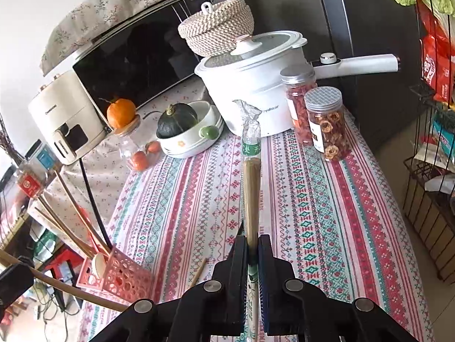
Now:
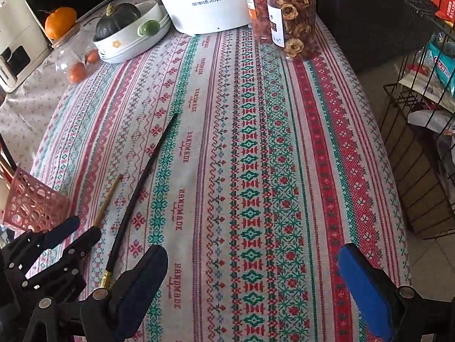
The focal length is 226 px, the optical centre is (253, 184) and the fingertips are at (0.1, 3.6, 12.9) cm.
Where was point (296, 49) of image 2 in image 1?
[332, 152]
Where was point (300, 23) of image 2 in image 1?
[334, 133]
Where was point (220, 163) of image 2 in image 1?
[288, 250]
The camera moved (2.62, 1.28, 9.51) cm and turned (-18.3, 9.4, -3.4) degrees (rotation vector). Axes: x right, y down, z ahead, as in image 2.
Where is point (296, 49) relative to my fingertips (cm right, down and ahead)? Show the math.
Same point in image 1: (332, 152)
Lens distortion: too large to triangulate
Depth ~ 24.8 cm
Right of the camera ~ 5.4 cm
Down from the camera ~ -17.2 cm
From the fingertips = (right, down, depth) - fingertips = (5.4, -17.2, 24.8) - (0.1, 3.6, 12.9) = (5.3, -20.8, 11.9) cm
Would the fingertips close on that exact spot? no
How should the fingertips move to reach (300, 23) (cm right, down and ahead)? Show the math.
Same point in image 1: (334, 133)
Lens distortion: too large to triangulate
Depth ~ 21.0 cm
Right of the camera ~ 5.4 cm
Down from the camera ~ -18.7 cm
From the fingertips = (right, down, depth) - fingertips = (5.4, -18.7, 21.0) - (0.1, 3.6, 12.9) = (5.3, -22.3, 8.1) cm
Would the fingertips close on that exact spot? no
